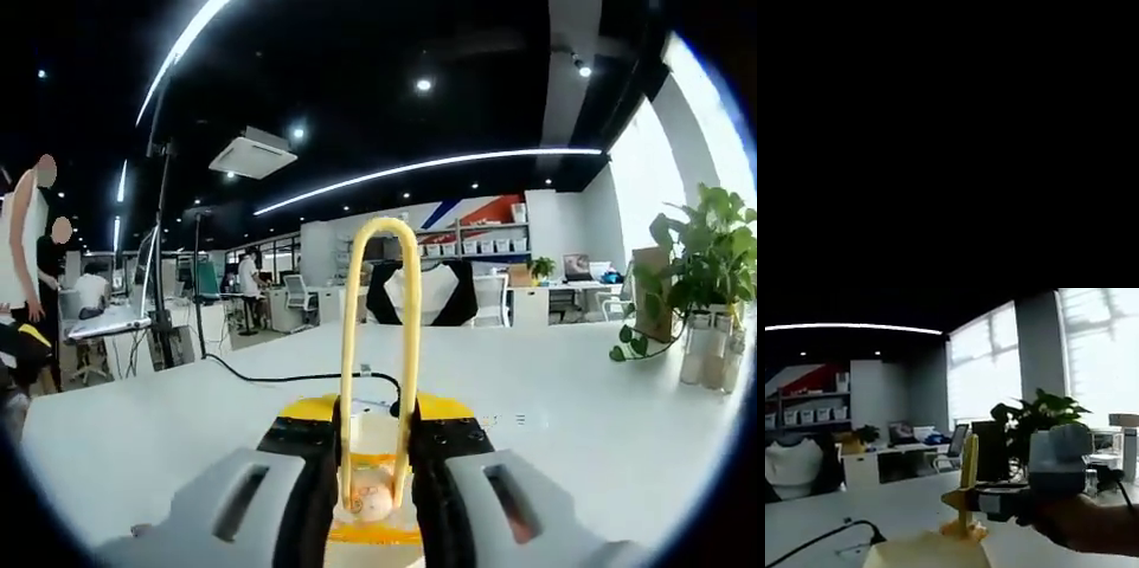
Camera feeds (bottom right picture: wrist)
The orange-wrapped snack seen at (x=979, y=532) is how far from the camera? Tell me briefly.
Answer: The orange-wrapped snack seen at (x=979, y=532) sits 330 mm from the camera.
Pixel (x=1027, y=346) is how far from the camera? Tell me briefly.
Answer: Pixel (x=1027, y=346) sits 2879 mm from the camera.
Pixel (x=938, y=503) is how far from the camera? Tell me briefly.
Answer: Pixel (x=938, y=503) sits 772 mm from the camera.
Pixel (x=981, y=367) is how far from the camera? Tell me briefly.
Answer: Pixel (x=981, y=367) sits 3687 mm from the camera.
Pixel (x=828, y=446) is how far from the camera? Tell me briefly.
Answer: Pixel (x=828, y=446) sits 1092 mm from the camera.
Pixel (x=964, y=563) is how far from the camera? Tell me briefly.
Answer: Pixel (x=964, y=563) sits 385 mm from the camera.
